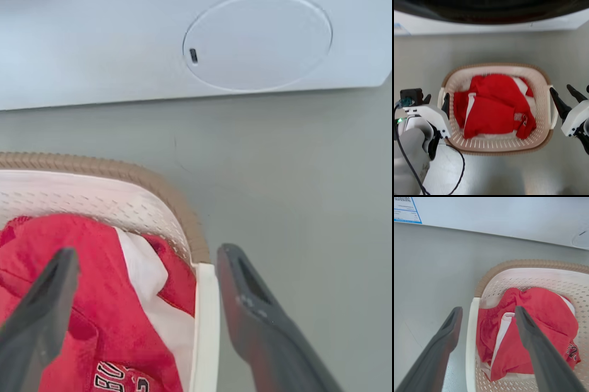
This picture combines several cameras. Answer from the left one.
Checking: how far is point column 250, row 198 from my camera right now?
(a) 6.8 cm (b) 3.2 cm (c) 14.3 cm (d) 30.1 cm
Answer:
(d) 30.1 cm
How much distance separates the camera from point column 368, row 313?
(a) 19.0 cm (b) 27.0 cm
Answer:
(b) 27.0 cm
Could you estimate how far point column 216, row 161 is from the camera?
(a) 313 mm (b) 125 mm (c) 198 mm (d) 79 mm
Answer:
(a) 313 mm
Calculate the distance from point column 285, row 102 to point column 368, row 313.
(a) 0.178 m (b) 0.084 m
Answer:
(a) 0.178 m
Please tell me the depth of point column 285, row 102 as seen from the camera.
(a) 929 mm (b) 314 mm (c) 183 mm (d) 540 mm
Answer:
(b) 314 mm
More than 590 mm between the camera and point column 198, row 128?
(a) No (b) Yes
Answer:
(a) No
